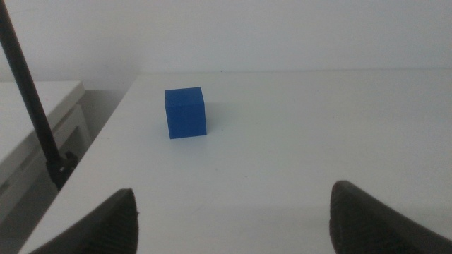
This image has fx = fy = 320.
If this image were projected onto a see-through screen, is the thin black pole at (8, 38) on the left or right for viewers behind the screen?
Right.
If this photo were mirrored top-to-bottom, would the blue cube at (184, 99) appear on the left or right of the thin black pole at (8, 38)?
Right.
